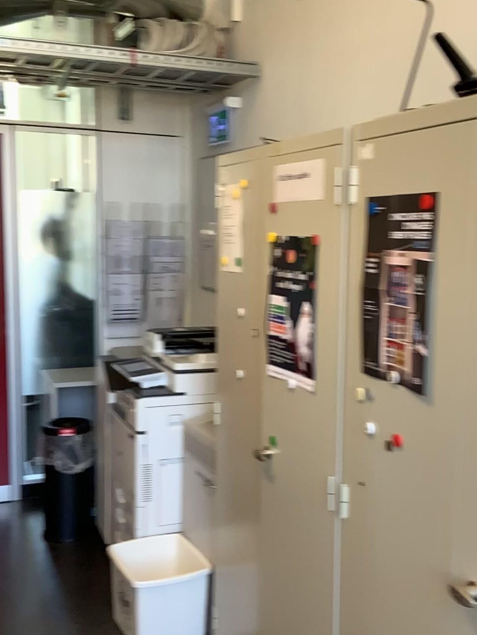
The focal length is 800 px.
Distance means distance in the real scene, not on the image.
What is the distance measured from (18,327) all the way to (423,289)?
3.56 metres

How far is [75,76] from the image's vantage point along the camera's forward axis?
3.91 metres

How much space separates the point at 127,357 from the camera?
12.4 ft

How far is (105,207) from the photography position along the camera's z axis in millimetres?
4782

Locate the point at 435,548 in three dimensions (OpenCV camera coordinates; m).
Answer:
(0.40, 0.47, 1.60)

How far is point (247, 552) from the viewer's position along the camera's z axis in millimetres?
2584

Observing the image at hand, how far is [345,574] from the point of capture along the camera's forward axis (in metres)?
1.98

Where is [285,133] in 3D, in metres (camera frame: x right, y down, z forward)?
(0.20, -0.79, 3.44)

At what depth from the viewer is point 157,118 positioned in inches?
189

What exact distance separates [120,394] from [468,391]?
2256 millimetres

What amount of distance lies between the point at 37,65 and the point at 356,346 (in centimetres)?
253

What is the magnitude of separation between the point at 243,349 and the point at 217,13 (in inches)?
90.9

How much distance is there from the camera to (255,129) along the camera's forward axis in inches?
149

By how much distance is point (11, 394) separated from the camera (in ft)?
15.7

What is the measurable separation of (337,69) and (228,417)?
4.43ft

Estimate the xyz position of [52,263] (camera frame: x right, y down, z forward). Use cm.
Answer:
(-110, -32, 482)

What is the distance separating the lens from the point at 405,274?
1673 millimetres
